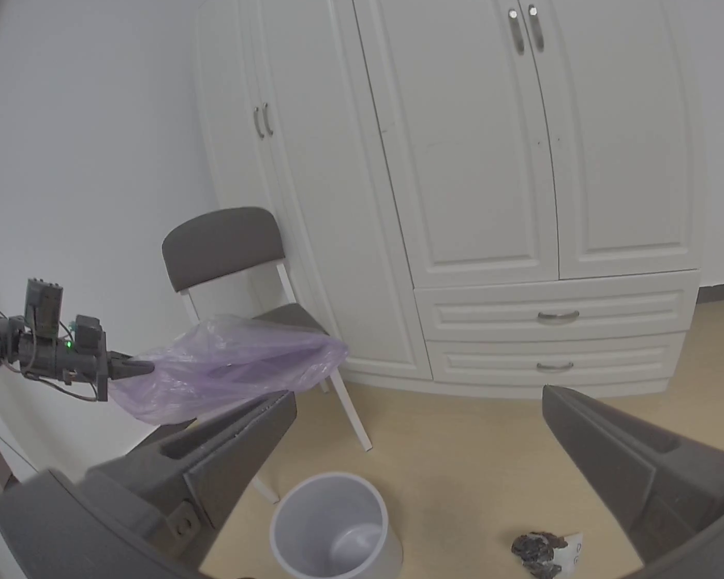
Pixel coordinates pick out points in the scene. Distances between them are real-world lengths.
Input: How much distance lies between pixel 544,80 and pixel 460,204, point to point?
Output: 35 cm
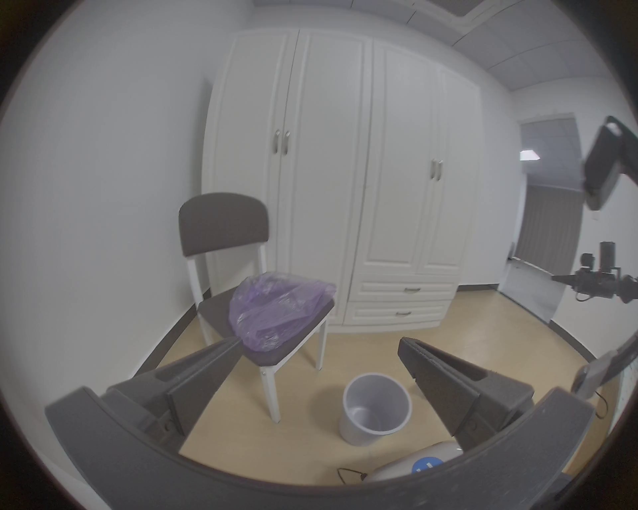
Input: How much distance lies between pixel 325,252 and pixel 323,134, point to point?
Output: 56 cm
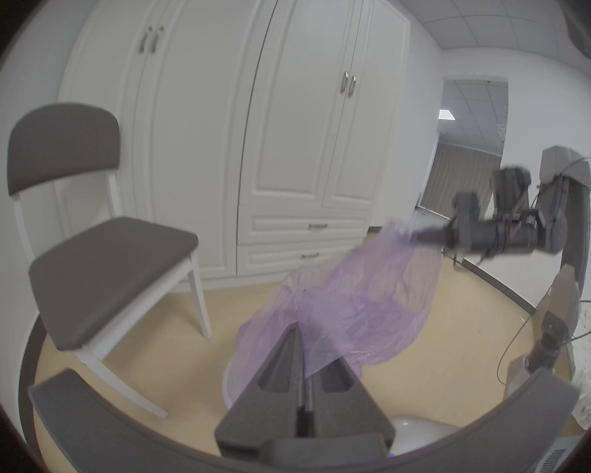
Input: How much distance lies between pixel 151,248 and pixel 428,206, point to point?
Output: 773 cm
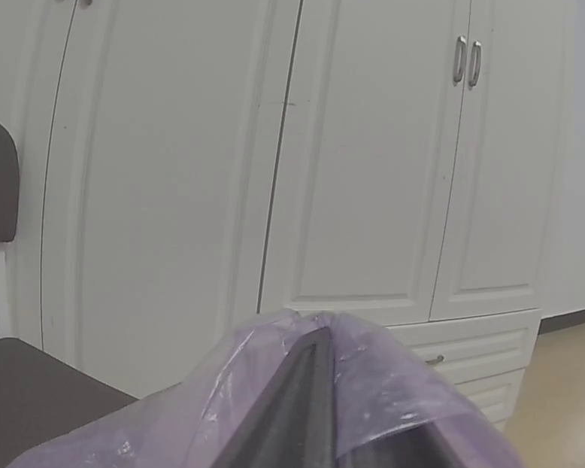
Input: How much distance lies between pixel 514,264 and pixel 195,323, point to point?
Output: 77 cm
